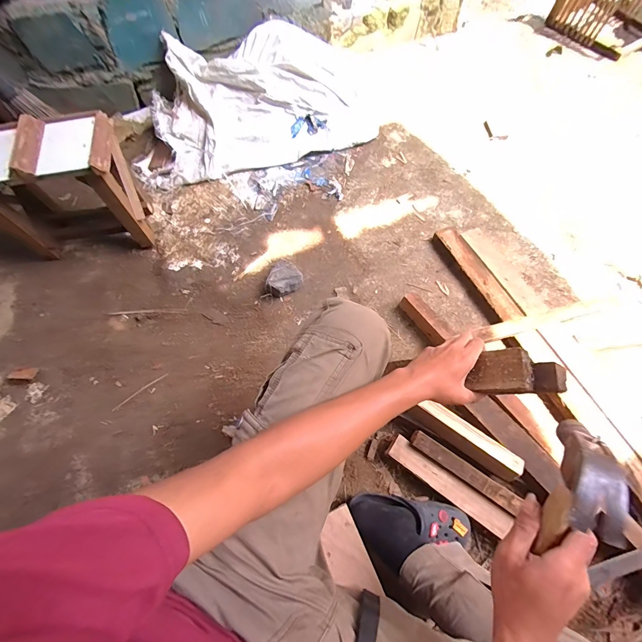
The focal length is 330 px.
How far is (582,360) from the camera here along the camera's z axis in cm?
85.1

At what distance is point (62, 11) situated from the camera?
105.1cm

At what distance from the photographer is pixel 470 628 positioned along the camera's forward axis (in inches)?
18.53

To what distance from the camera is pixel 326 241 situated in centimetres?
104.6

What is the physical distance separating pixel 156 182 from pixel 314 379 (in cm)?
104.5

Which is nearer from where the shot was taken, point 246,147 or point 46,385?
point 46,385

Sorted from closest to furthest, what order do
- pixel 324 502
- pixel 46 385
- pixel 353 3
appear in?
pixel 324 502, pixel 46 385, pixel 353 3

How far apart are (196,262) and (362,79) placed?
94.0cm

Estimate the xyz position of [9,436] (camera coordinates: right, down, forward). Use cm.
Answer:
(-78.2, 29.1, 83.7)

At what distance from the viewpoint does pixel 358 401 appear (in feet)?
1.355

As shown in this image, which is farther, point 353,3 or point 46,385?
point 353,3

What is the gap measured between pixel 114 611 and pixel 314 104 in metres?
1.346

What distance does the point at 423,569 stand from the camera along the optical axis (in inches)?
21.60

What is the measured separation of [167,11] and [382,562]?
1.684 m

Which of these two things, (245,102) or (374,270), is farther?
(245,102)

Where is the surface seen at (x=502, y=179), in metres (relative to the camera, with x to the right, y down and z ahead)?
(0.613, -0.476, 1.127)

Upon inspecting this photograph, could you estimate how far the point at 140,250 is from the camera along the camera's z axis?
108.1cm

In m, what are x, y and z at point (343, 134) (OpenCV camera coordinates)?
(0.080, -0.664, 1.191)

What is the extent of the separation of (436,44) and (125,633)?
1976 millimetres

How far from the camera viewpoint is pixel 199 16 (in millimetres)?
1168

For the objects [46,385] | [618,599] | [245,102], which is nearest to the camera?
[618,599]

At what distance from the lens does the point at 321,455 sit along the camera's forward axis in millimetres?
362

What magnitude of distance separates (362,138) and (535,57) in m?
0.874
